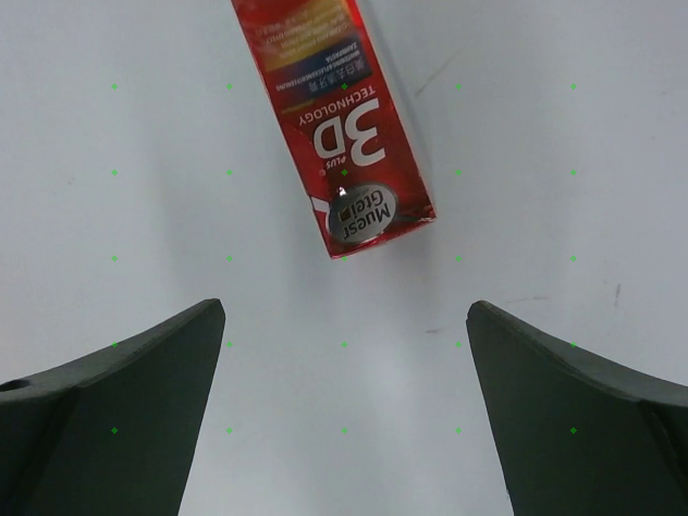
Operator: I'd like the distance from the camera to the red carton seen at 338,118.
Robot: Around 0.204 meters.
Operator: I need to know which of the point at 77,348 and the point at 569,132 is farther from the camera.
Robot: The point at 77,348 is deeper.
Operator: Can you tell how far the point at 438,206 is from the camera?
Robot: Depth: 0.241 meters.
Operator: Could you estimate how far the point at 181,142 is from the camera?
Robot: The point at 181,142 sits about 0.254 meters away.
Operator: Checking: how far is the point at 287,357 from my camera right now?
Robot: Estimated at 0.262 meters.
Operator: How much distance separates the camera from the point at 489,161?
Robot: About 0.235 meters from the camera.
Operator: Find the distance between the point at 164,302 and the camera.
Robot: Estimated at 0.267 meters.
